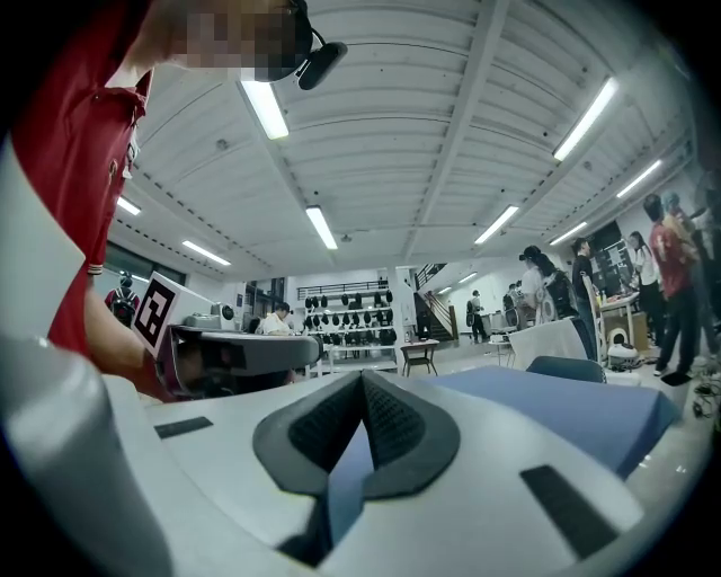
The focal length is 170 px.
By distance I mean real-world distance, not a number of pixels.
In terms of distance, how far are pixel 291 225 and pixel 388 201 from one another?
1734 millimetres

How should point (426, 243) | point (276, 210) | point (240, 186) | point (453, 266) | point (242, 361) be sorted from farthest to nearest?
point (453, 266) > point (426, 243) > point (276, 210) > point (240, 186) > point (242, 361)

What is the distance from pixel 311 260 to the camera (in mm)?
4156

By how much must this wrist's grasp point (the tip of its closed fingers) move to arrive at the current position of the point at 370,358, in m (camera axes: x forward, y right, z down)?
(3.843, 0.173, 1.723)

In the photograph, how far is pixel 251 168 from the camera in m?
1.62

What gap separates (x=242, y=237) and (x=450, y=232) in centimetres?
426.8

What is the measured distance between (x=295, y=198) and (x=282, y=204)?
419 millimetres

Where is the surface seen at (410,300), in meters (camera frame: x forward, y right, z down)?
(4.553, 1.303, 0.385)

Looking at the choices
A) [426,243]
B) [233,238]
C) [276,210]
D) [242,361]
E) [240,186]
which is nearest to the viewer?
[242,361]

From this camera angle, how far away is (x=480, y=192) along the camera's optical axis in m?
2.22

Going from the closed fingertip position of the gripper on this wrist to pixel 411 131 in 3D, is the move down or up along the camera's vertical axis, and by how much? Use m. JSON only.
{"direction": "up", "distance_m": 1.760}

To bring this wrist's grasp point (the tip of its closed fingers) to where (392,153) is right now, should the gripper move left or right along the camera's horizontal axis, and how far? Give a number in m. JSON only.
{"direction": "right", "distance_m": 0.362}

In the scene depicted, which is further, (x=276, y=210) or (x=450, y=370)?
(x=450, y=370)

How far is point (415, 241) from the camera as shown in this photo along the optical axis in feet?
11.24

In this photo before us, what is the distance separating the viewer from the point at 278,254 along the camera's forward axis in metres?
3.68

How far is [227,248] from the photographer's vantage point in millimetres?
3015

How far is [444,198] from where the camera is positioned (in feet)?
7.97

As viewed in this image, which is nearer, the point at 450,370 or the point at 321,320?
the point at 450,370

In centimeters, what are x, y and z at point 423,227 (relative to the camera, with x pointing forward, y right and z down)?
(299.0, 112.2, -111.5)

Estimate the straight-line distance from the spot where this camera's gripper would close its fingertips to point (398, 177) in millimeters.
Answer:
2571

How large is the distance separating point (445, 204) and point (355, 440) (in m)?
3.18

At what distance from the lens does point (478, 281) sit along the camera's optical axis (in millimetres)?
4336

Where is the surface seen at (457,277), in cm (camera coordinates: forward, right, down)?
(438.5, 265.2, -24.1)

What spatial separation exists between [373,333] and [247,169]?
3.62 metres

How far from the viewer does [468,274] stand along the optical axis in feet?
14.29

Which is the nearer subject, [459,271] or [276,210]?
[276,210]

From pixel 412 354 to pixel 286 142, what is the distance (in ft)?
11.93
